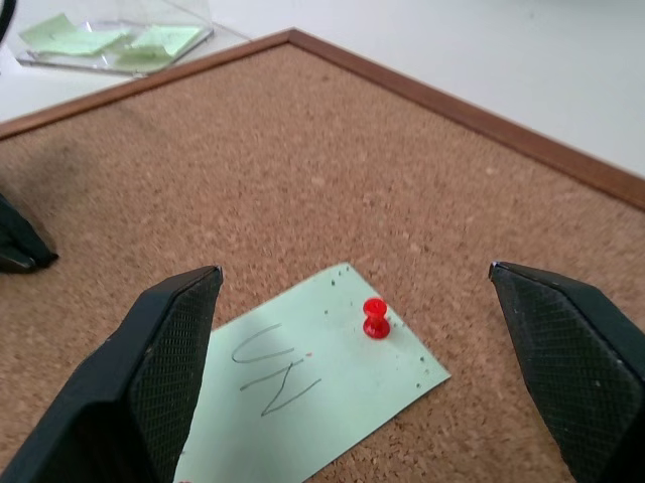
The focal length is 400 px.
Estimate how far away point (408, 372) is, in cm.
11.2
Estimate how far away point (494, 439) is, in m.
0.100
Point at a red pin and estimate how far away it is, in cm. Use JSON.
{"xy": [375, 318], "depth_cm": 11.6}
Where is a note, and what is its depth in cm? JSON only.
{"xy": [303, 397], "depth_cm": 10.9}
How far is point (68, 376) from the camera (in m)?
0.117
